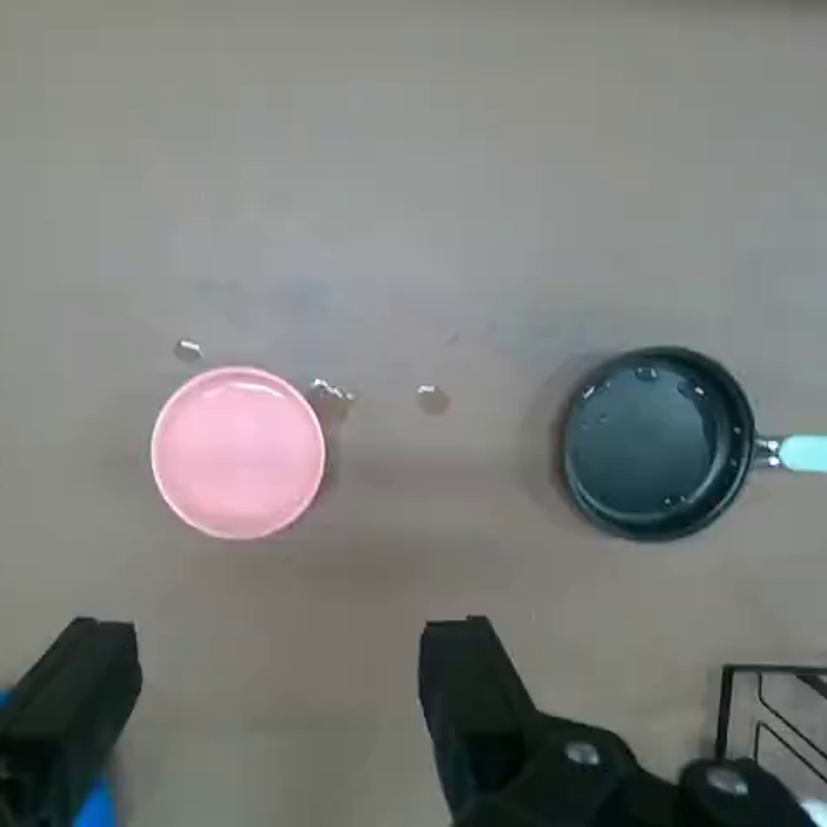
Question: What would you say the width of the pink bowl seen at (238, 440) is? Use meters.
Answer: approx. 0.13 meters

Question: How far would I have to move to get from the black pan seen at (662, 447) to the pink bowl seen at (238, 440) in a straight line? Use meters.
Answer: approx. 0.36 meters

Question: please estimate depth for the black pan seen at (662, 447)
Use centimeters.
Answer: approx. 57 centimeters

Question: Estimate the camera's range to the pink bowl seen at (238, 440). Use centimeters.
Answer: approx. 55 centimeters

